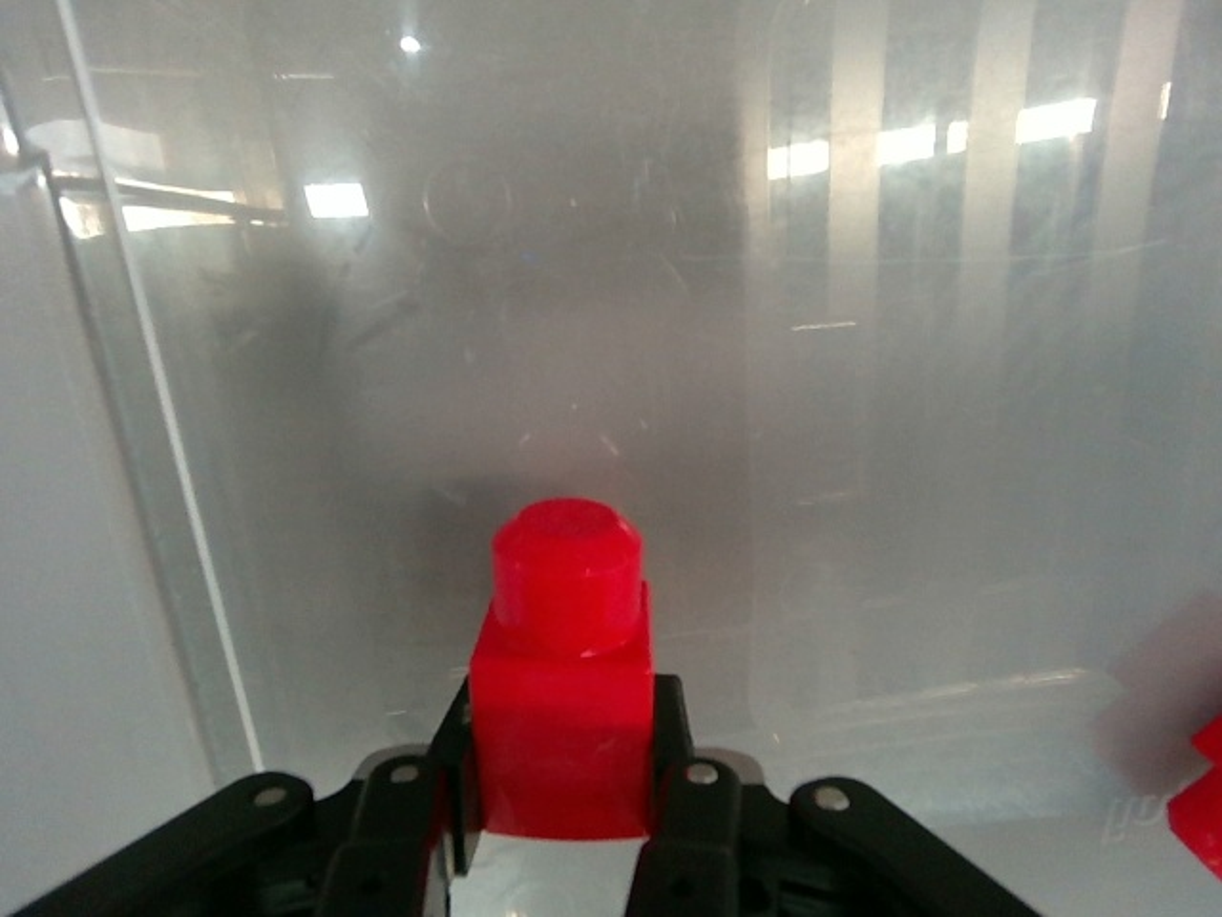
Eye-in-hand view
**Question:** Is the red block at (x=562, y=663) small enough across to fit a 2 cm opening?
1: No 2: Yes
**Answer:** 1

**Question:** real length of the red block at (x=562, y=663)?
1: 21 cm 2: 3 cm 3: 11 cm 4: 6 cm
**Answer:** 4

**Question:** Depth to the red block at (x=562, y=663), please.
1: 12 cm 2: 20 cm 3: 8 cm 4: 32 cm
**Answer:** 1

